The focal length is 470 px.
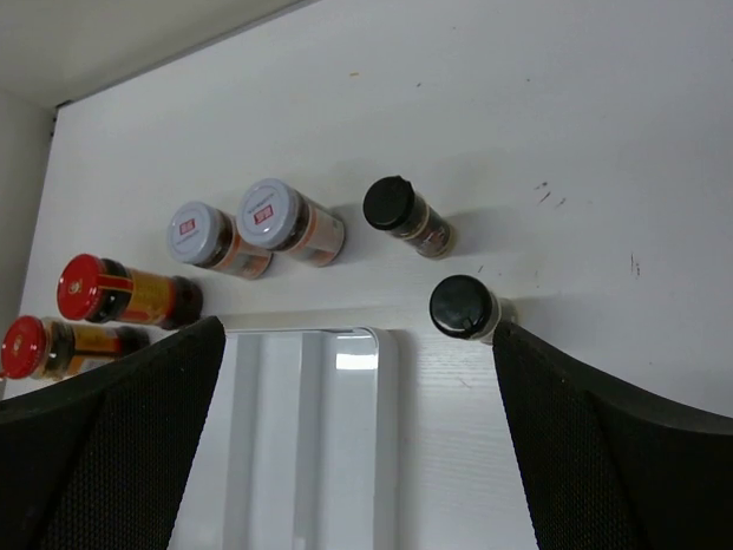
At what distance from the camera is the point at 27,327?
1.565 ft

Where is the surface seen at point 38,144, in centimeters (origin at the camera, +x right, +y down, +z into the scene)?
(-59.6, -23.7, 84.1)

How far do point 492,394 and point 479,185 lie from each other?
7.13 inches

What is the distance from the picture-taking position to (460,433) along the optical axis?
378mm

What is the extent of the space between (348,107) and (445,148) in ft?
0.430

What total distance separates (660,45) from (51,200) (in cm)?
86.5

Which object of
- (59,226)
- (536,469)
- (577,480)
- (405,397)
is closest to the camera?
(577,480)

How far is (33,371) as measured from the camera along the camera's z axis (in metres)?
0.467

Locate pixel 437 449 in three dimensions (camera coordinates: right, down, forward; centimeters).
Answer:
(5.9, 14.5, 38.5)

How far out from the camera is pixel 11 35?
26.45 inches

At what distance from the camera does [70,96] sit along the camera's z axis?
81.3 cm

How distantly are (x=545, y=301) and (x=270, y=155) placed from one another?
0.352 meters

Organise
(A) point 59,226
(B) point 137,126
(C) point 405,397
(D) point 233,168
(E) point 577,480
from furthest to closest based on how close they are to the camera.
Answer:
(A) point 59,226 > (B) point 137,126 > (D) point 233,168 > (C) point 405,397 > (E) point 577,480

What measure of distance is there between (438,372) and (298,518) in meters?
0.192

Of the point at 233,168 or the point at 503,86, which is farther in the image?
the point at 233,168

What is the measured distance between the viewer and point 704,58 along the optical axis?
34.6cm

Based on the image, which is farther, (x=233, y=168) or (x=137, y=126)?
(x=137, y=126)

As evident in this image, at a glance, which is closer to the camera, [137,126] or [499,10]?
[499,10]

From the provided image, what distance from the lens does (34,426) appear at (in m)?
0.069

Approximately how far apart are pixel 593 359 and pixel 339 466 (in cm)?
23.6

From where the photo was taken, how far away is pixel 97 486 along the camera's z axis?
8.4cm

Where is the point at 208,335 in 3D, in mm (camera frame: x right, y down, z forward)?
(-46, 18, 137)

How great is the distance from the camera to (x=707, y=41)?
0.347 metres
